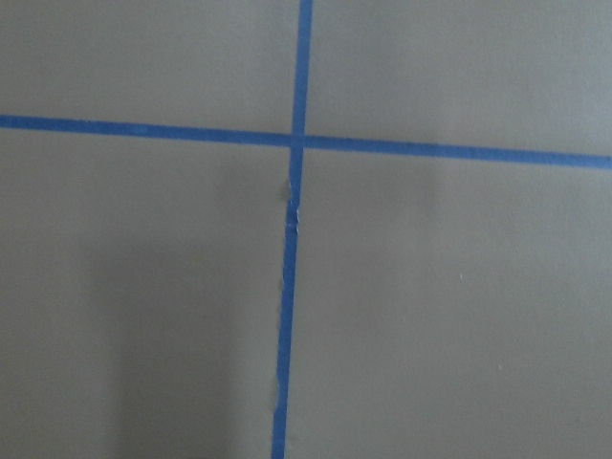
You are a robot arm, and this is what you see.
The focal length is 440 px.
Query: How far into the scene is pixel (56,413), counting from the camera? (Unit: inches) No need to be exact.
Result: Estimated at 13 in.
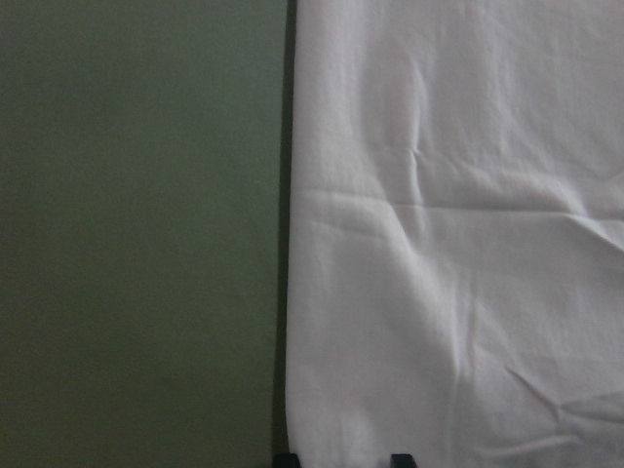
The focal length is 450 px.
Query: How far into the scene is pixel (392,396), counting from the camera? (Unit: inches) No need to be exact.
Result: Estimated at 7 in.
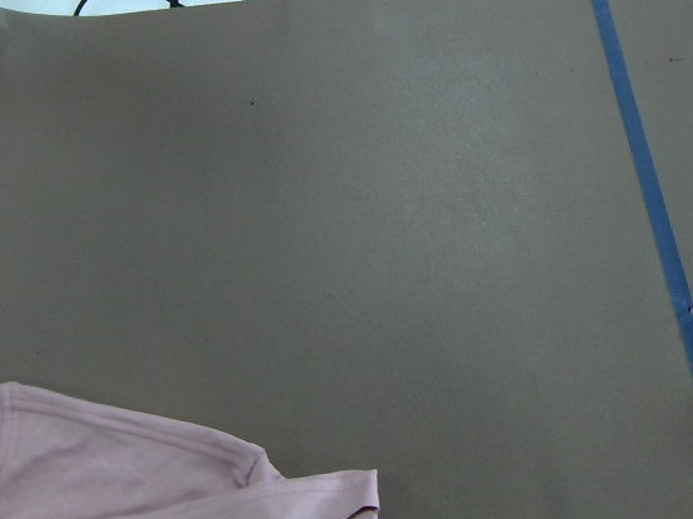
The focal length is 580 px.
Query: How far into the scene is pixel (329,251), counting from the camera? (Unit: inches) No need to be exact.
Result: Estimated at 12 in.
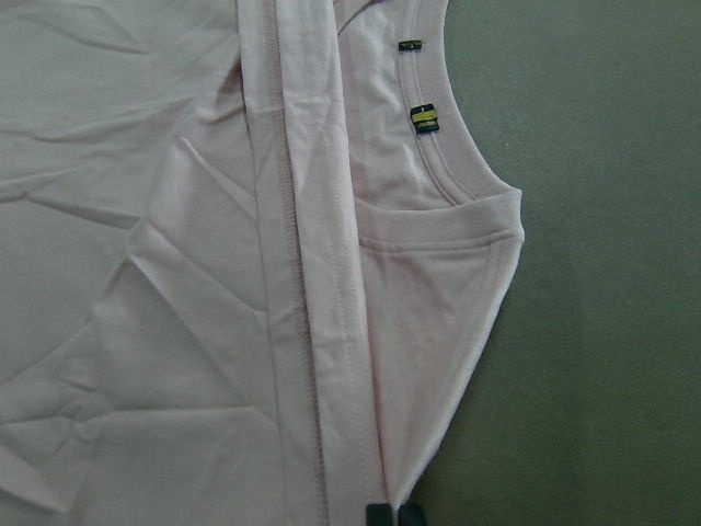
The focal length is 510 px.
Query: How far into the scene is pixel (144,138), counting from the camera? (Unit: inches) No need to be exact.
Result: Estimated at 11 in.
